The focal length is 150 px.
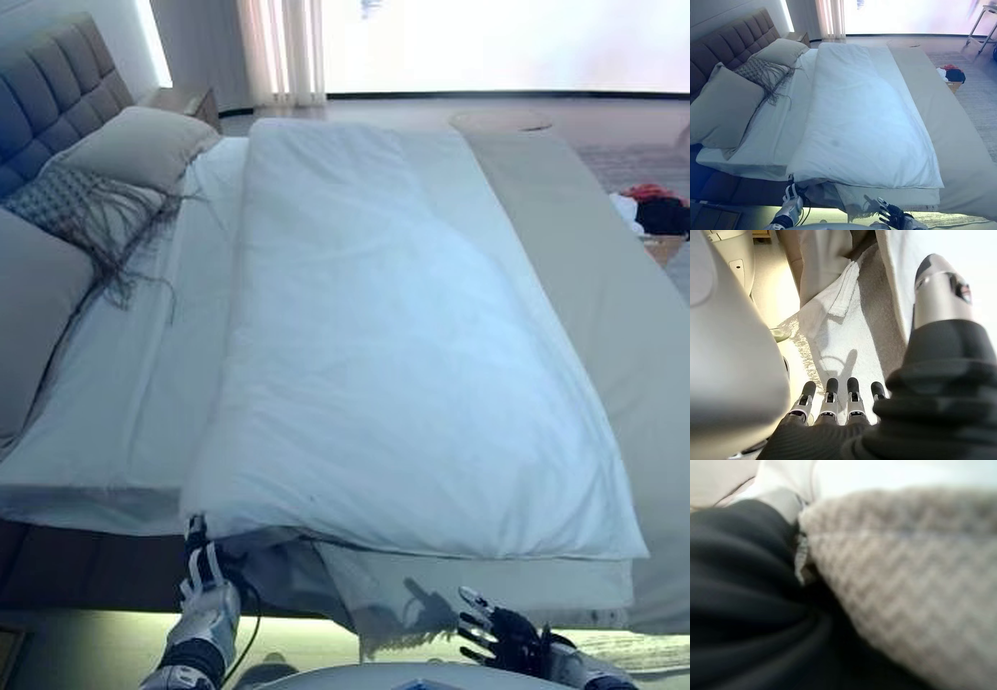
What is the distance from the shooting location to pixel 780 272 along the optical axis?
0.716 meters

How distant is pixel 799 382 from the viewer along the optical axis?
560mm

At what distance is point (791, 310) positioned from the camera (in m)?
0.662
